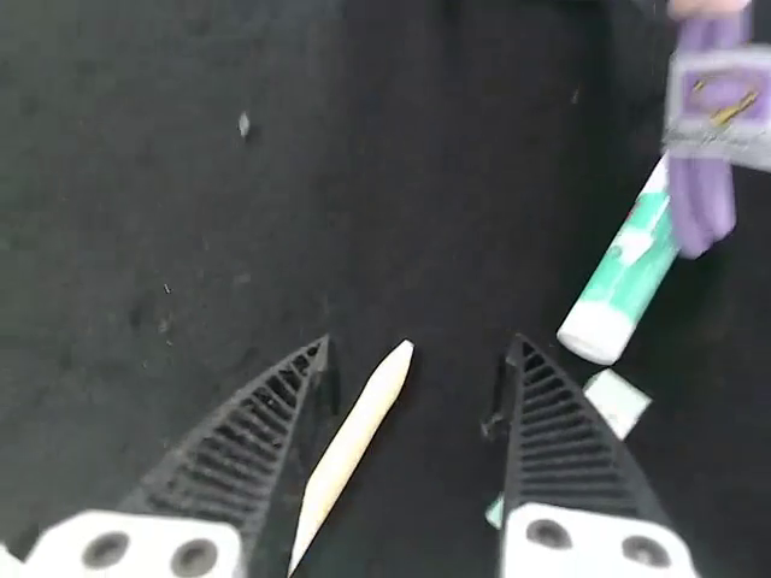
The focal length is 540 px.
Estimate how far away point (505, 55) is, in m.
0.229
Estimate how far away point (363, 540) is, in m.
0.186
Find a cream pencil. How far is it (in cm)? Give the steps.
Location: (351, 447)
Edge pixels: (327, 446), (357, 464)
Size in pixels = √((357 - 327)² + (464 - 446)²) = 35 px
Real size ≈ 1.2 cm
Distance = focal length × real size / size in pixels = 540 × 1.2 / 35 = 18.5 cm
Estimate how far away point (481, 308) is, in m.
0.201
